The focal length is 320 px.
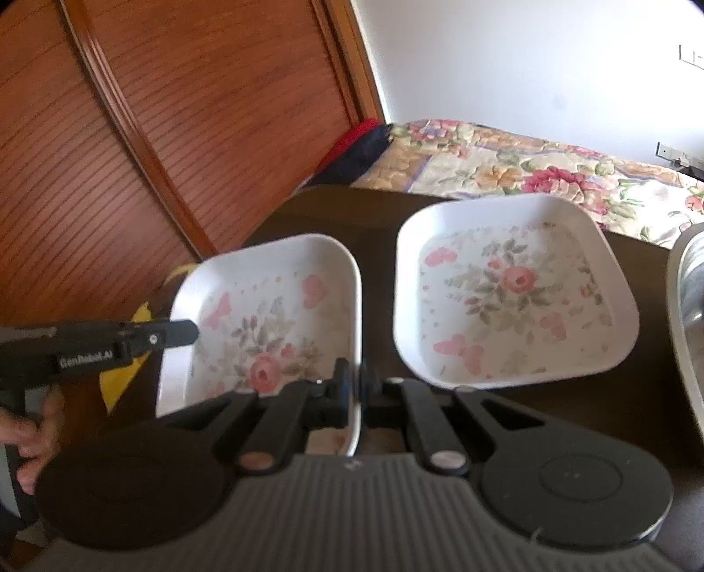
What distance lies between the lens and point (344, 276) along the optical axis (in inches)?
6.86

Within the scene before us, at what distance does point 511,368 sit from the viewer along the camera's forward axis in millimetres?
162

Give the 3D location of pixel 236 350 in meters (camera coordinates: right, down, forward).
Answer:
(-0.071, 0.035, 0.179)

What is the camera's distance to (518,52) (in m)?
1.157

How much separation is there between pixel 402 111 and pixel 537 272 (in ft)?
6.654

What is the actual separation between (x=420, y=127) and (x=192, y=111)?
79.0 centimetres

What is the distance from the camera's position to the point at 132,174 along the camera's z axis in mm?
530

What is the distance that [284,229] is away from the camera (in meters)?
0.314

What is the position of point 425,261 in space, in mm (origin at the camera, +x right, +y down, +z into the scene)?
(49, -21, 229)

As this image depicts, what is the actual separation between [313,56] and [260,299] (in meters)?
0.922

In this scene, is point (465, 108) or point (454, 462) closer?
point (454, 462)

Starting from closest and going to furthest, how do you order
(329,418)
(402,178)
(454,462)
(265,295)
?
(454,462)
(329,418)
(265,295)
(402,178)

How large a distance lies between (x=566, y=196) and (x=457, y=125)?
0.524 m

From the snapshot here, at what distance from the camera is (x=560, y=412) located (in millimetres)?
138

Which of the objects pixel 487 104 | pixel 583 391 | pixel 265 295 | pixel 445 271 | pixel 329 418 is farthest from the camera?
pixel 487 104

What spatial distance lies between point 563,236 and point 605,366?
0.114 metres

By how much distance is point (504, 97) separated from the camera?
141.2 cm

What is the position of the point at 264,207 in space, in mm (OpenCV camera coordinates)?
(-252, -225, 834)

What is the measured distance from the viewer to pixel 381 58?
160.0 cm

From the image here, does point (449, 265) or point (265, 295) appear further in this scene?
point (449, 265)

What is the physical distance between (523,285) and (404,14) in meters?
1.887

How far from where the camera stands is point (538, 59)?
112.1 cm

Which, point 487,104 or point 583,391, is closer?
point 583,391
